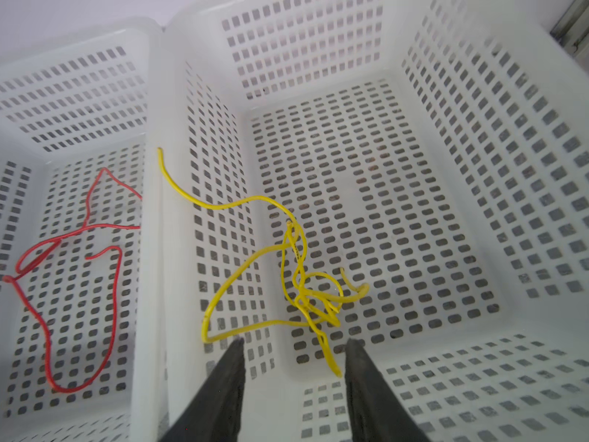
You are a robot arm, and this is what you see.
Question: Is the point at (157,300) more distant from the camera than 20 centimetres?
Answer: no

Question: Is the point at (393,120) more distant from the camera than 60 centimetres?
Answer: no

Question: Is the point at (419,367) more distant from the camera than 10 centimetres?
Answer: yes

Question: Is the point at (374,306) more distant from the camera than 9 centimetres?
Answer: yes

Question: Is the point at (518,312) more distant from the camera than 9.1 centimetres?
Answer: yes

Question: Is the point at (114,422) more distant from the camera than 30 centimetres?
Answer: no

